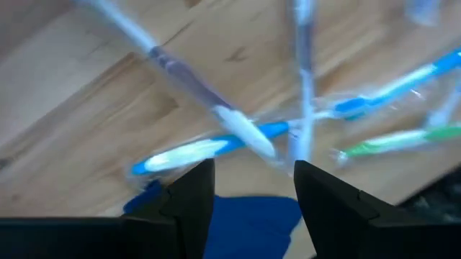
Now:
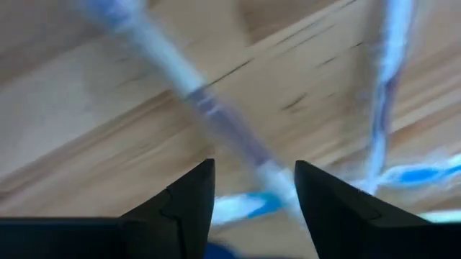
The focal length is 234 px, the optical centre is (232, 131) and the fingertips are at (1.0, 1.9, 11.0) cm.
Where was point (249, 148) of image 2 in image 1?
[207, 99]
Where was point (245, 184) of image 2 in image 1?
[209, 129]
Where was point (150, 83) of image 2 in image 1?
[117, 47]
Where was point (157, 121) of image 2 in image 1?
[126, 81]
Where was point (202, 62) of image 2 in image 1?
[153, 27]
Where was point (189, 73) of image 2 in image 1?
[145, 37]
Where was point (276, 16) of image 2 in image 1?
out of view
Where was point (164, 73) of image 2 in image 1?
[126, 38]
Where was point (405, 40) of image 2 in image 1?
out of view
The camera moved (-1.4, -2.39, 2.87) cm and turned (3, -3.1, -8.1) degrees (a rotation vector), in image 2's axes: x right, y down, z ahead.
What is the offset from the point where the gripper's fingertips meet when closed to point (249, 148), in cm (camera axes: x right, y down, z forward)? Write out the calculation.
In image 1: (207, 99)
Lens distortion: small
With the camera's turn undone = (207, 99) rotated by (-3, 3.1, 8.1) degrees = (224, 109)
Shift in y = 109 − 148 = -39 px
Pixels from centre = 109 − 131 = -22 px
Depth = (focal length × move down − pixels from centre × move ahead) ÷ shift = (234 × (-2.39) − (-22) × 2.87) ÷ (-39) = (-559.26 − (-63.14)) ÷ (-39) = -496.12 ÷ (-39) = 12.7 cm
Right of the camera = (x − centre x) × depth ÷ focal length = (249 − 232) × 12.7 ÷ 234 = 0.9 cm
Down from the camera = (y − centre y) × depth ÷ focal length = (148 − 131) × 12.7 ÷ 234 = 0.9 cm
Offset = (right, down, depth) − fingertips = (0.9, 0.9, 12.7) − (1.0, 1.9, 11.0) = (-0.1, -1.0, 1.7) cm
Between the fingers? no
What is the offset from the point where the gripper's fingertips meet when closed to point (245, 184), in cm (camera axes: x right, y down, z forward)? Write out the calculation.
In image 1: (209, 129)
Lens distortion: small
With the camera's turn undone = (209, 129) rotated by (-3, 3.1, 8.1) degrees = (221, 139)
Shift in y = 139 − 184 = -45 px
Pixels from centre = 139 − 131 = 8 px
Depth = (focal length × move down − pixels from centre × move ahead) ÷ shift = (234 × (-2.39) − 8 × 2.87) ÷ (-45) = (-559.26 − 22.96) ÷ (-45) = -582.22 ÷ (-45) = 12.9 cm
Right of the camera = (x − centre x) × depth ÷ focal length = (245 − 232) × 12.9 ÷ 234 = 0.7 cm
Down from the camera = (y − centre y) × depth ÷ focal length = (184 − 131) × 12.9 ÷ 234 = 2.9 cm
Offset = (right, down, depth) − fingertips = (0.7, 2.9, 12.9) − (1.0, 1.9, 11.0) = (-0.3, 1.0, 1.9) cm
Between the fingers? maybe
